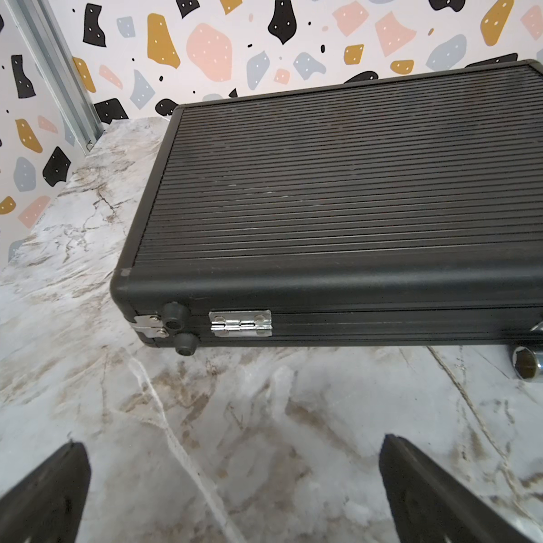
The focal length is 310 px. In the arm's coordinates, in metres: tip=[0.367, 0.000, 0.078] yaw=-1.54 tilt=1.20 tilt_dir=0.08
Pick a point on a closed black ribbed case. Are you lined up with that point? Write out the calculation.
Closed black ribbed case: pixel (369, 197)
Spot straight below the gripper: (254, 497)
Error right in the image: about 0.077 m
Error up in the image: about 0.122 m
Image right, in the arm's axes = (cos(yaw), sin(yaw)) = (cos(-1.54), sin(-1.54)) = (0.031, -1.000)
Image up, in the arm's axes = (-sin(yaw), cos(yaw)) = (1.000, 0.031)
Move = error right * image right + error up * image up = 0.077 * (0.031, -1.000) + 0.122 * (1.000, 0.031) = (0.124, -0.073) m
Goal = tip + move = (0.367, 0.000) + (0.124, -0.073) = (0.491, -0.073) m
Distance to move = sqrt(0.124^2 + (-0.073)^2) = 0.144 m
Lined up (within 0.02 m)? 0.144 >= 0.02, so no
